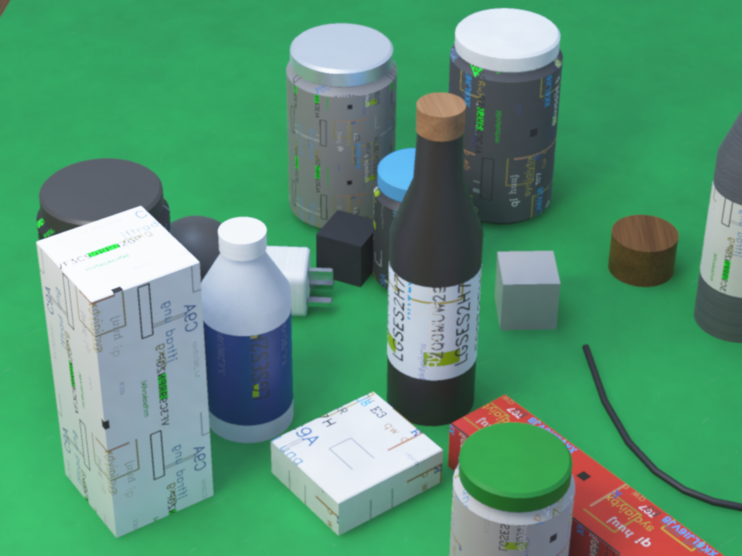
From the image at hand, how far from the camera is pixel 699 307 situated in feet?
4.101

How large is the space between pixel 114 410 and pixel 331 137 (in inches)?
13.86

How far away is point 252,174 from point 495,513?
1.691ft

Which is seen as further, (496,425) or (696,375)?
(696,375)

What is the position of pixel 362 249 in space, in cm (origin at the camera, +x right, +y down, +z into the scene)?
(-0.6, -2.1, 127.3)

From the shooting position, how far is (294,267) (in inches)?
48.94

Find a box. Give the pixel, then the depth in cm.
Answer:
(128, 367), 100.7 cm

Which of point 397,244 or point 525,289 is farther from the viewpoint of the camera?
point 525,289

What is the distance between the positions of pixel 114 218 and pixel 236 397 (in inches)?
6.28

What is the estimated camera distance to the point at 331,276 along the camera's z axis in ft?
4.120

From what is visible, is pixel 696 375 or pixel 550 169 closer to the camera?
pixel 696 375

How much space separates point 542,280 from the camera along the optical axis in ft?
4.035

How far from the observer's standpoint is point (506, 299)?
1.233 meters

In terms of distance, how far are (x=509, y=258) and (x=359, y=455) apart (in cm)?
22.8

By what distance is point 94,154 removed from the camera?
144.1 cm

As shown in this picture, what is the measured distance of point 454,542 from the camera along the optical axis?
102.1 cm

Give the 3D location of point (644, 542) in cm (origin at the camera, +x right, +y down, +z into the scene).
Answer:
(16.1, 15.6, 102.1)

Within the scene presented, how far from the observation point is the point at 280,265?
49.02 inches
